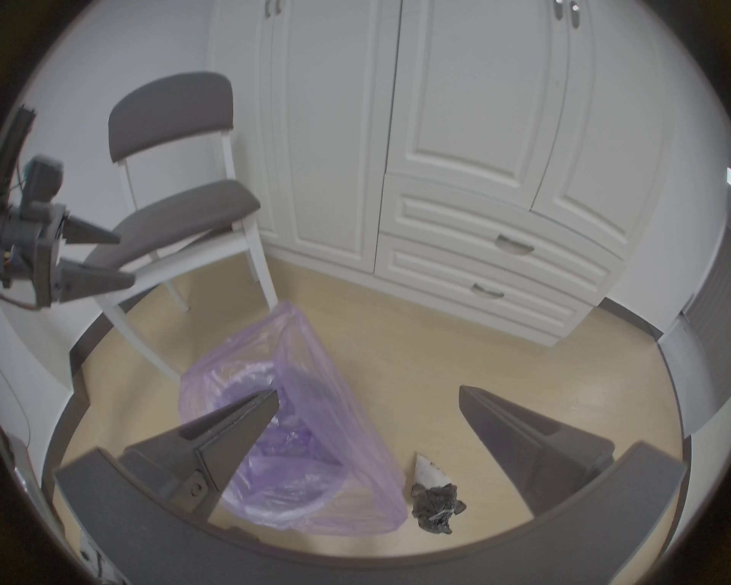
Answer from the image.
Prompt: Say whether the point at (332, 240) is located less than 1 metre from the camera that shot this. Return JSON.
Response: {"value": true}

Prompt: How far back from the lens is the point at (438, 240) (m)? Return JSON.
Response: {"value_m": 0.553}

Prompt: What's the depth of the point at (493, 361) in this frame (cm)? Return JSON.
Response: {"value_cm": 57.6}

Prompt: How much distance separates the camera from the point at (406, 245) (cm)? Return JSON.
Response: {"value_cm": 61.1}

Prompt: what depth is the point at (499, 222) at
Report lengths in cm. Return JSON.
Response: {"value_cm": 44.4}

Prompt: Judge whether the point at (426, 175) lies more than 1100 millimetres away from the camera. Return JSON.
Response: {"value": false}

